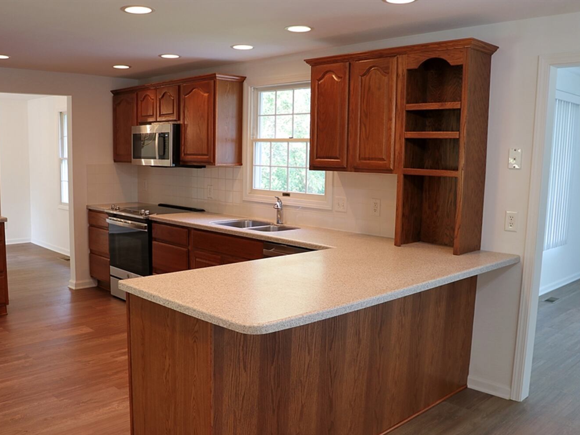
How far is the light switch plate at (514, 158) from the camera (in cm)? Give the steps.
Opposite edges: (515, 148), (514, 169)
Actual size ≈ 12.4 cm
Apparent size = √((515 - 514)² + (169 - 148)²) = 21 px
Focal length ≈ 560 px
Depth = focal length · actual size / apparent size = 560 · 12.4 / 21 = 330.7 cm
